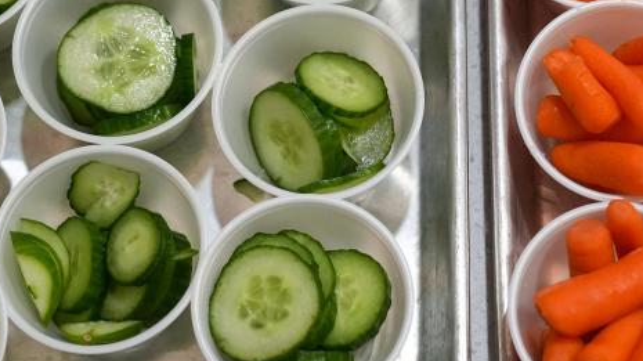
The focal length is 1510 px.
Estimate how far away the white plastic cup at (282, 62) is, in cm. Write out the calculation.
Opposite edges: (212, 102), (424, 101)
Actual span ≈ 7.7 cm
Span in the image = √((424 - 212)² + (102 - 101)²) = 212 px
Depth = focal length · actual span / span in the image = 1510 · 7.7 / 212 = 54.8 cm
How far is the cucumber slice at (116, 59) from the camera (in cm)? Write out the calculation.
Opposite edges: (55, 60), (176, 60)
Actual span ≈ 4.3 cm
Span in the image = 176 - 55 = 121 px
Depth = focal length · actual span / span in the image = 1510 · 4.3 / 121 = 53.7 cm
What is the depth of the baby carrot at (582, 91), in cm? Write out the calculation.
Opposite edges: (550, 52), (609, 130)
Actual span ≈ 3.4 cm
Span in the image = √((609 - 550)² + (130 - 52)²) = 98 px
Depth = focal length · actual span / span in the image = 1510 · 3.4 / 98 = 52.4 cm
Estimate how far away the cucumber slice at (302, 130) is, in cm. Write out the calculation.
Opposite edges: (268, 86), (318, 187)
Actual span ≈ 3.9 cm
Span in the image = √((318 - 268)² + (187 - 86)²) = 113 px
Depth = focal length · actual span / span in the image = 1510 · 3.9 / 113 = 52.1 cm
